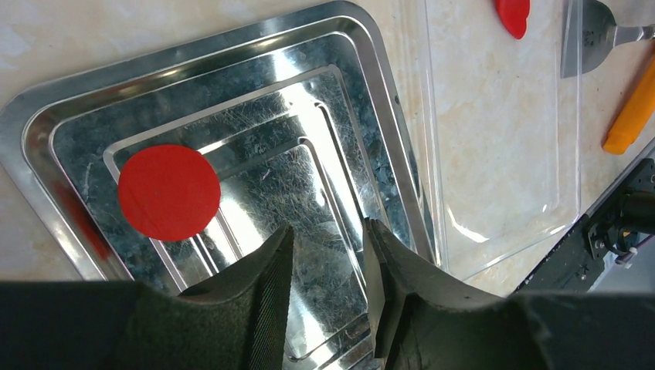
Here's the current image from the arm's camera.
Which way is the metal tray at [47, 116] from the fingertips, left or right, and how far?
Something like 16.0 cm to the left.

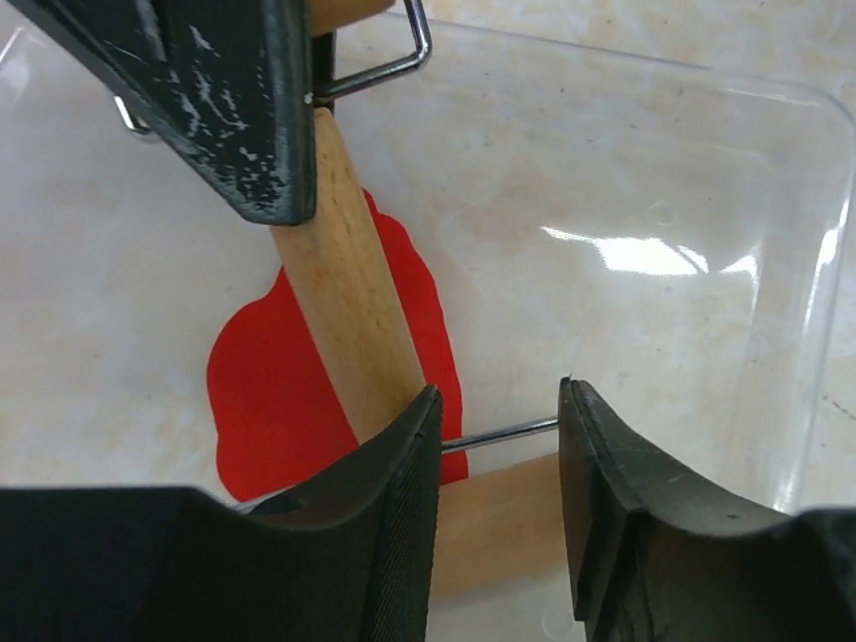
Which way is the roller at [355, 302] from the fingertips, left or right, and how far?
Something like 3.6 cm to the left.

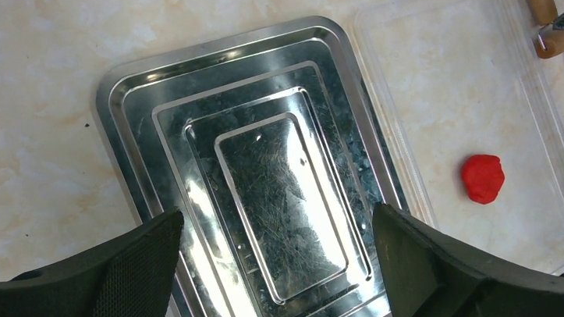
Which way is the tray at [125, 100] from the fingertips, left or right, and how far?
Something like 14.1 cm to the left.

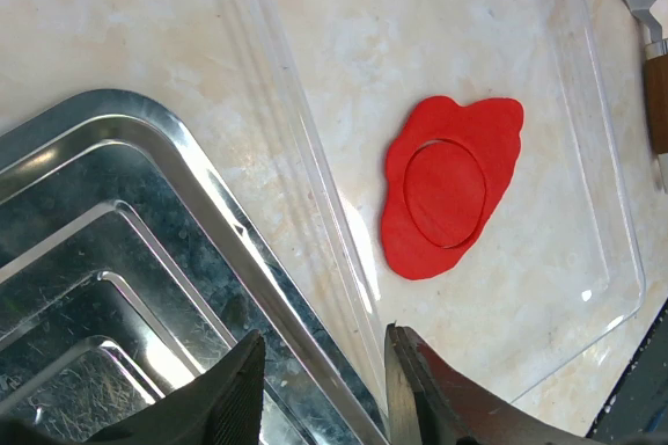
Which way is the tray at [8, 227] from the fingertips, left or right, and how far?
Something like 13.5 cm to the left.

